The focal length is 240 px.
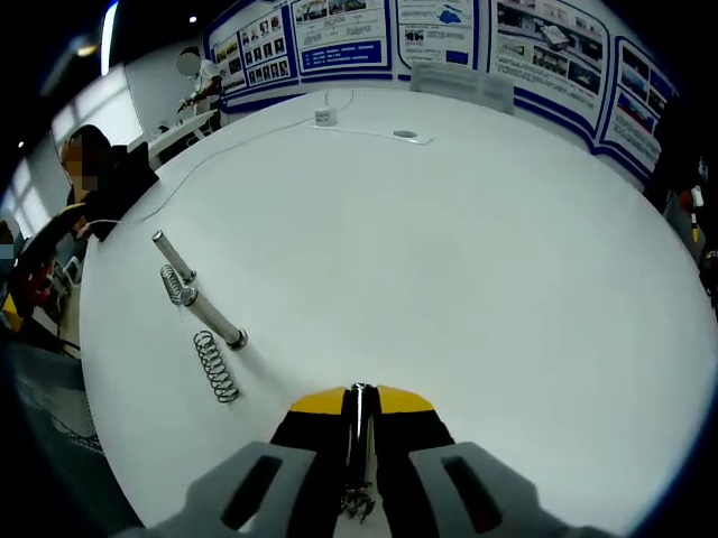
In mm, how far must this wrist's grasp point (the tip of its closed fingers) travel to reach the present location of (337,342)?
33

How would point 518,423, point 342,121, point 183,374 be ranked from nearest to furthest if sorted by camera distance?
1. point 518,423
2. point 183,374
3. point 342,121

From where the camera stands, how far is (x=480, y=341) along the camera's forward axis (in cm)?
13.3

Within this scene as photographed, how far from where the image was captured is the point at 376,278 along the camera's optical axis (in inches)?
6.60

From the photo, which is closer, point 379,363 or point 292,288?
point 379,363

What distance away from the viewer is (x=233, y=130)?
524 mm

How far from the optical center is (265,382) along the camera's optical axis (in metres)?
0.125

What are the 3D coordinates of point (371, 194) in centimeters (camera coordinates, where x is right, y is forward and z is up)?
(0.9, 23.2, 8.6)

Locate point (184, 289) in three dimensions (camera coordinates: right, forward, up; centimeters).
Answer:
(-9.4, 9.8, -0.6)

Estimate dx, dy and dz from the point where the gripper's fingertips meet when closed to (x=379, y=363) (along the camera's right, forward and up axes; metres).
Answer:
(0.006, 0.005, 0.012)

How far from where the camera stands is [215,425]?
0.106m

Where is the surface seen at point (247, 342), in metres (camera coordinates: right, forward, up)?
(-0.078, 0.142, -0.043)

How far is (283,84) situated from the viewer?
212.8cm

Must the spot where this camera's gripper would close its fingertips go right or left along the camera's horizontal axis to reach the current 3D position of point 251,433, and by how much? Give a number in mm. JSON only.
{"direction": "left", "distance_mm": 69}

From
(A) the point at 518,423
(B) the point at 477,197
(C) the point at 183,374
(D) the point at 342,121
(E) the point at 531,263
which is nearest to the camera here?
(A) the point at 518,423

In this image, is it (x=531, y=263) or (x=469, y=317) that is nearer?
(x=469, y=317)

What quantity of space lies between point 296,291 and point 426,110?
0.580m

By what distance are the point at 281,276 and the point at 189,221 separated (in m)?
0.190

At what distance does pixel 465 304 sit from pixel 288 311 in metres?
0.120

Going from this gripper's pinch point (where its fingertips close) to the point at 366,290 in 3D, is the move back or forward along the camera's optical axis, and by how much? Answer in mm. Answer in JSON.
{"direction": "forward", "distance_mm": 36}

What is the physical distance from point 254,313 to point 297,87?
3.117 m

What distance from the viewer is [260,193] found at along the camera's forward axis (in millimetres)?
254

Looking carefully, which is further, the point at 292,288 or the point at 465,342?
the point at 292,288

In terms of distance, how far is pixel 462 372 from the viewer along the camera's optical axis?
0.402 feet

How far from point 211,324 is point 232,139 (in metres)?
0.557

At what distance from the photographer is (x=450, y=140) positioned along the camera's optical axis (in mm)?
333

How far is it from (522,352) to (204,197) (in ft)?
1.315
